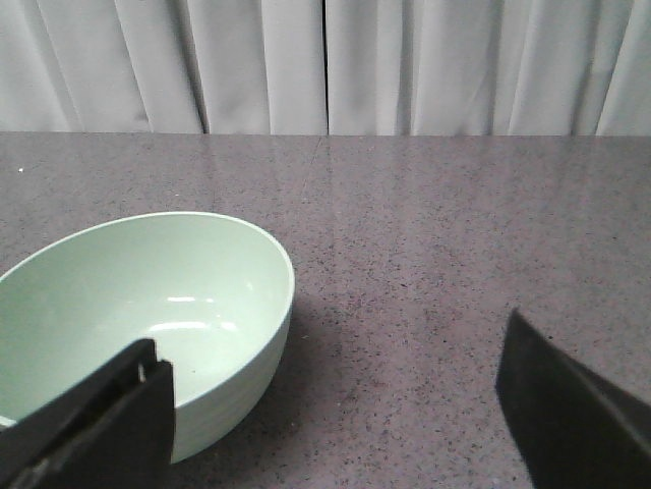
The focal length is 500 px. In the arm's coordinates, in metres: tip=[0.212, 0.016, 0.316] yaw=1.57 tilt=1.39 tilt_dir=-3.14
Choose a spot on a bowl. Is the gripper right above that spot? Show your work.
Bowl: pixel (199, 282)
Where the gripper would land: below the picture
Offset right in the picture ≈ -0.115 m
Offset up in the picture ≈ 0.248 m
Picture right, in the arm's axes = (cos(yaw), sin(yaw)) = (cos(1.57), sin(1.57)) = (0.001, 1.000)
Picture up, in the arm's axes = (-sin(yaw), cos(yaw)) = (-1.000, 0.001)
Move = offset right × picture right + offset up × picture up = -0.115 × (0.001, 1.000) + 0.248 × (-1.000, 0.001) = (-0.248, -0.115) m
Target = tip + move = (0.212, 0.016) + (-0.248, -0.115) = (-0.036, -0.099) m
Distance to move = √((-0.248)² + (-0.115)²) = 0.273 m
Lined up (within 0.02 m)? 0.273 ≥ 0.02, so no
